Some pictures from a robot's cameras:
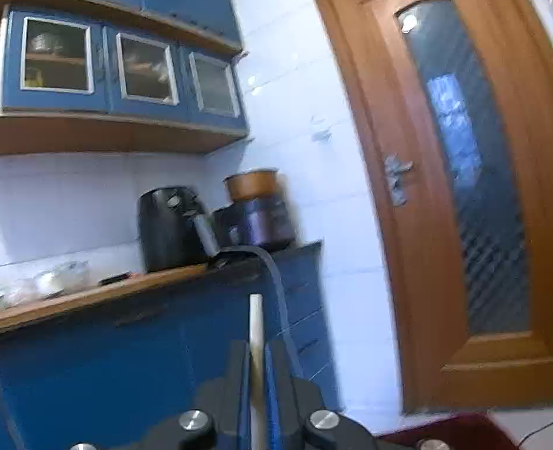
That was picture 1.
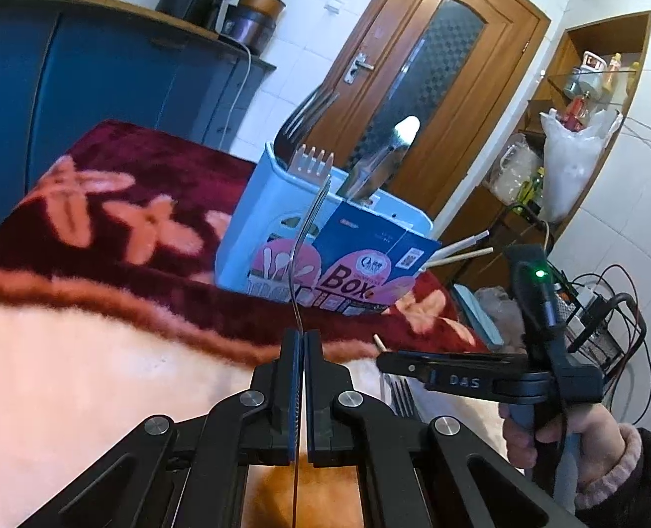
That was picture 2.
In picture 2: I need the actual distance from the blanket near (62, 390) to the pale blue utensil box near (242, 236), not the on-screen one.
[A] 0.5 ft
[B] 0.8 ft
[A] 0.5 ft
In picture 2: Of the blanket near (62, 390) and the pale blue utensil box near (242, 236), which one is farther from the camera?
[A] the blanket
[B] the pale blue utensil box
[B] the pale blue utensil box
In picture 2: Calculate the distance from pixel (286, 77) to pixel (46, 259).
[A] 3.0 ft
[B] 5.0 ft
[B] 5.0 ft
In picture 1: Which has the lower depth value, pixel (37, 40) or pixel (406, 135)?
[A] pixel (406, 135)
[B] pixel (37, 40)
[B] pixel (37, 40)
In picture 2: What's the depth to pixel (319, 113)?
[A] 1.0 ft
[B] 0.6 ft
[B] 0.6 ft
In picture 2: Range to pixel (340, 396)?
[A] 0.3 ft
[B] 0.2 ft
[A] 0.3 ft
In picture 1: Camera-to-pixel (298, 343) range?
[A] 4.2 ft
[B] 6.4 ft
[A] 4.2 ft
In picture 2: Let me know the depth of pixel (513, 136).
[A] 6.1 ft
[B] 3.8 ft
[B] 3.8 ft
